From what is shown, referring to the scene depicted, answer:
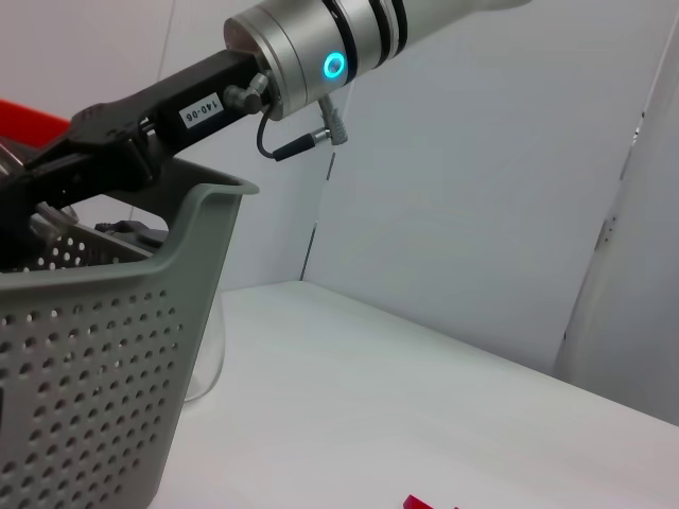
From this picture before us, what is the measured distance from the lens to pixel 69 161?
316 mm

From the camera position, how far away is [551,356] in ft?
2.919

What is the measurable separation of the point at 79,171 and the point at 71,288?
3.76 inches

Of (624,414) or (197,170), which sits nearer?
(197,170)

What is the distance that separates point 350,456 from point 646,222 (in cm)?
56.4

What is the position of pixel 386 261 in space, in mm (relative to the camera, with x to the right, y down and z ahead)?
(80, 3, 963)

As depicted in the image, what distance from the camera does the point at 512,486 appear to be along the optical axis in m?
0.521

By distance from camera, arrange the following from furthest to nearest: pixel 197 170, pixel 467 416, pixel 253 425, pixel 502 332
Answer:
1. pixel 502 332
2. pixel 467 416
3. pixel 253 425
4. pixel 197 170

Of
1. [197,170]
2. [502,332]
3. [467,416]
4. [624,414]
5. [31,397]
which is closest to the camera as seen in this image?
[31,397]

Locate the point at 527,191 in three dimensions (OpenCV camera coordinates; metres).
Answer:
(0.265, -0.093, 0.884)

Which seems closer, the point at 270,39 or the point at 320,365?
the point at 270,39

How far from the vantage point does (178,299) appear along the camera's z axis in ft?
1.018

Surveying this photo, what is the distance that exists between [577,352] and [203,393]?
1.876ft

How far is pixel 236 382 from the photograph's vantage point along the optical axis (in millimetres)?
575

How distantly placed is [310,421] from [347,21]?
32.4 centimetres

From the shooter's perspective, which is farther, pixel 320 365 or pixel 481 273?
pixel 481 273

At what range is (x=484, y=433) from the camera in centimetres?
61.2

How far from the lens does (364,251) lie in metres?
0.975

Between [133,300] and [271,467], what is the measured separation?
0.218m

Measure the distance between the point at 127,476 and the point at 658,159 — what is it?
30.24 inches

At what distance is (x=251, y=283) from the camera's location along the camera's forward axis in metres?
0.891

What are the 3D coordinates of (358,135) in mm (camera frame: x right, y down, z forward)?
(37, -186, 966)

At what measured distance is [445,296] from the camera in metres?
0.934
